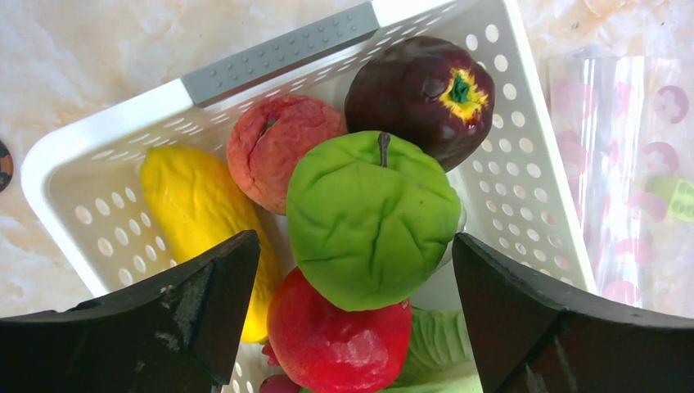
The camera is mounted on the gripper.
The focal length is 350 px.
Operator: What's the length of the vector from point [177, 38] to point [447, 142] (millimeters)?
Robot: 161 millimeters
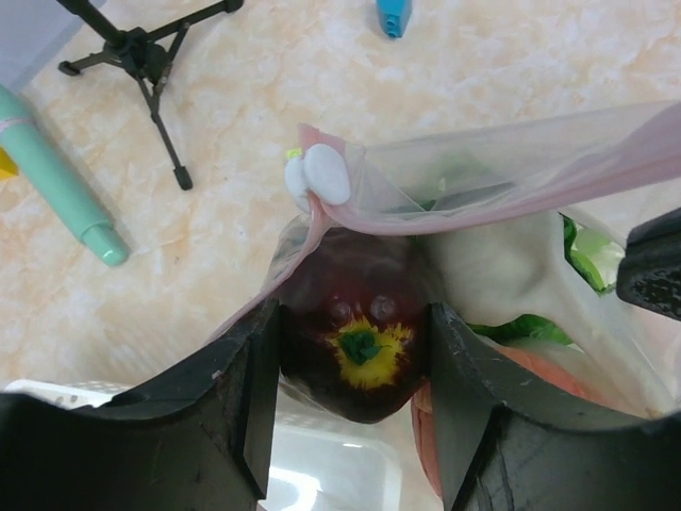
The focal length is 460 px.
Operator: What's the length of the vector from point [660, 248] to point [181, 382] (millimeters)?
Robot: 89 millimeters
